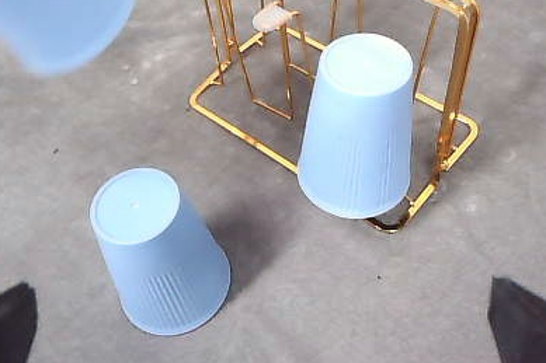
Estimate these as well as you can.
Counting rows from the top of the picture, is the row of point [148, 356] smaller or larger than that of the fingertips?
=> The row number is larger for point [148, 356].
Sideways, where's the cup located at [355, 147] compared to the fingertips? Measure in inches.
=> It's 2.2in right.
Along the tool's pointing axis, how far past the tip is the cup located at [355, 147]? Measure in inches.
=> The cup located at [355, 147] is 10.1in ahead.
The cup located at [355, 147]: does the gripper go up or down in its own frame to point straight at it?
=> Move the gripper down.
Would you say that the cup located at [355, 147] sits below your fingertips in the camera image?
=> No.
